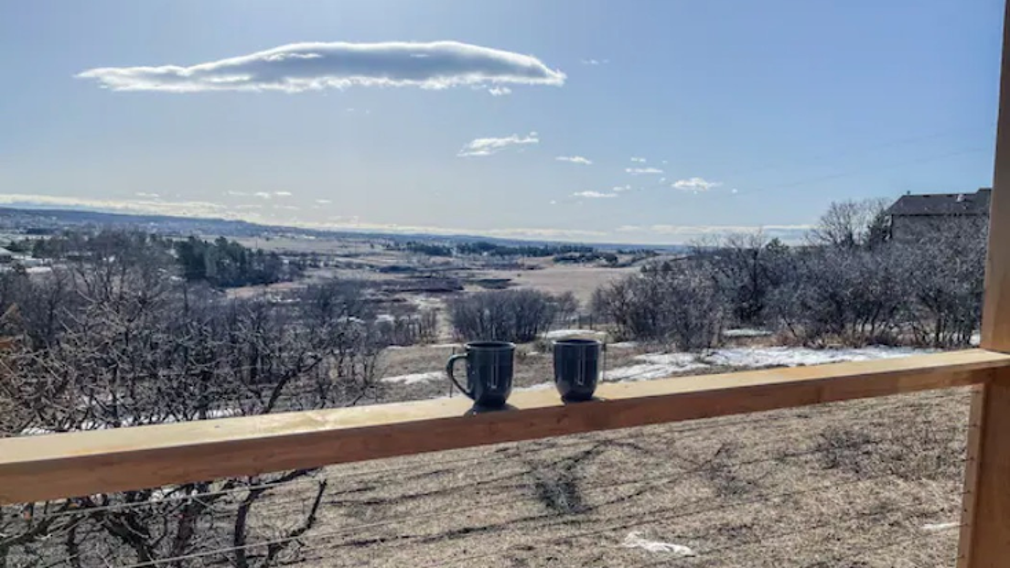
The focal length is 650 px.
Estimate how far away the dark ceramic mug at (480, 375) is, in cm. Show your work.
Opposite edges: (446, 372), (514, 372)
Actual size ≈ 9.4 cm
Size in the image = 514 - 446 = 68 px
Depth = focal length × actual size / size in the image = 650 × 9.4 / 68 = 89.9 cm
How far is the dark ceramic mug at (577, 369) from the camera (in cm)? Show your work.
Opposite edges: (577, 338), (577, 402)
Actual size ≈ 9.3 cm
Size in the image = 402 - 338 = 64 px
Depth = focal length × actual size / size in the image = 650 × 9.3 / 64 = 94.5 cm
